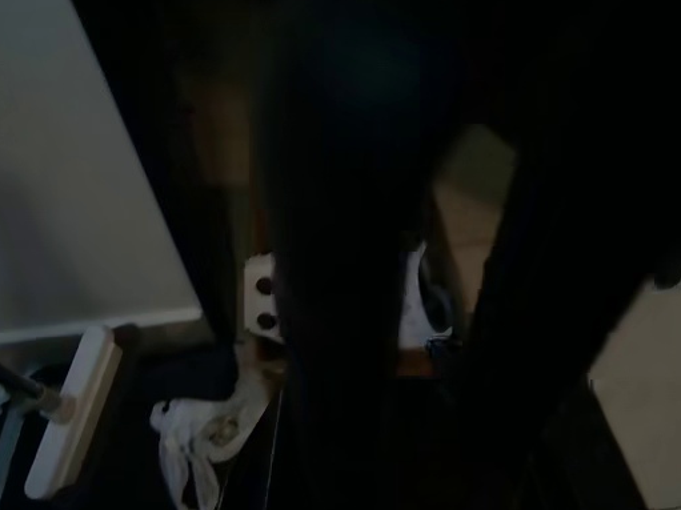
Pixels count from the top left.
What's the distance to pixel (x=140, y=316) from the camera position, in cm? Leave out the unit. 80.0
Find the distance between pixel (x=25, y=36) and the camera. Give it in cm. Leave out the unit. 49.8
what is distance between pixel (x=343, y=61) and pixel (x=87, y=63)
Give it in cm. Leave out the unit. 50.4
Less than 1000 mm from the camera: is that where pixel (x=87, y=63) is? yes
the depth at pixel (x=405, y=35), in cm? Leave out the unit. 10.6
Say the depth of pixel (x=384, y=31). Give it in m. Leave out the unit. 0.106
